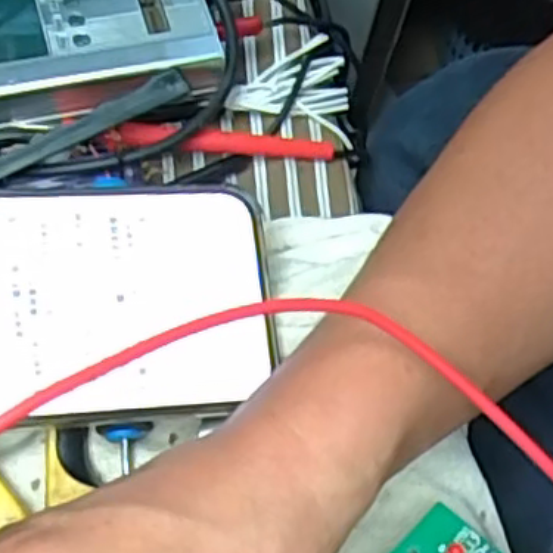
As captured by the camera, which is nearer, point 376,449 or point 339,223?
point 376,449

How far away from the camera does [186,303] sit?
0.30 metres

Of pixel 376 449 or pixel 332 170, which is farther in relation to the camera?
pixel 332 170

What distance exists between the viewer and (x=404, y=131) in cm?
40.3

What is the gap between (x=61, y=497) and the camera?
27.5cm

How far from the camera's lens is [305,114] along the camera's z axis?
14.91 inches

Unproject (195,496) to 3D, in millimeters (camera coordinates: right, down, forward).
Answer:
(-21, 55, 221)

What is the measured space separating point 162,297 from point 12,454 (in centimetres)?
7.4

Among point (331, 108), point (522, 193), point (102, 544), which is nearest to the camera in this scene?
point (102, 544)

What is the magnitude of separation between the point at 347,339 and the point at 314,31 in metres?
0.18

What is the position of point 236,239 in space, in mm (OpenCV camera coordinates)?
(-14, -12, 305)

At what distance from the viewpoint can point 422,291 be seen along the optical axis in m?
0.27

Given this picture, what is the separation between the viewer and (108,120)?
327 millimetres

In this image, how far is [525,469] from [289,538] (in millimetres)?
181

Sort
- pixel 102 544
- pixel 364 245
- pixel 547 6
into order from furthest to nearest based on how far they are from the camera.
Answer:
pixel 547 6 → pixel 364 245 → pixel 102 544

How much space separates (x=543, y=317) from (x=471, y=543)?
74mm

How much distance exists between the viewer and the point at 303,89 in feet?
1.25

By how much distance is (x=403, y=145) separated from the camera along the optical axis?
0.40 metres

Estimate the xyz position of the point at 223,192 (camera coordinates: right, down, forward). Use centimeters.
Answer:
(-1.9, -2.9, 31.1)

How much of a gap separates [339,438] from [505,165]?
0.11 metres

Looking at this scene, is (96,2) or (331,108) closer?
(96,2)

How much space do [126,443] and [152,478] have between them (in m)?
0.07

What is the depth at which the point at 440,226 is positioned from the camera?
28.2cm
